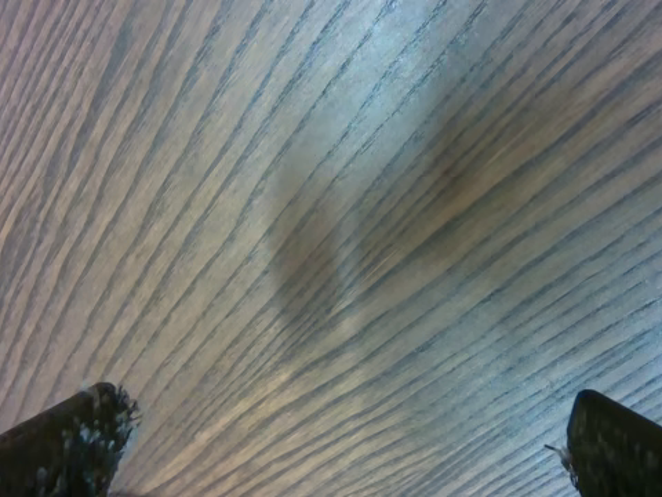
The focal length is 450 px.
Q1. So which is further, the surface at (106, 412) or the surface at (465, 351)?
(A) the surface at (465, 351) (B) the surface at (106, 412)
A1. (A)

Q2. Which one is more in the foreground, the surface at (253, 36) or the surface at (135, 434)?
(A) the surface at (135, 434) (B) the surface at (253, 36)
A2. (B)

Q3. Depth of the surface at (345, 137) from the viewer?
(A) 4.0 centimeters (B) 7.6 centimeters (C) 14.4 centimeters (D) 27.3 centimeters
A3. (C)

Q4. Is the surface at (538, 388) or the surface at (508, 26) the nearer one?
(A) the surface at (538, 388) (B) the surface at (508, 26)
A4. (B)

Q5. Find the real distance, not the image one, between the surface at (538, 388) and the surface at (135, 434).
(A) 18.3 centimeters (B) 13.0 centimeters (C) 6.6 centimeters (D) 9.3 centimeters
A5. (A)

Q6. Distance between the surface at (106, 412) and the surface at (508, 26) please
(A) 27.2 centimeters (B) 13.5 centimeters
A6. (B)

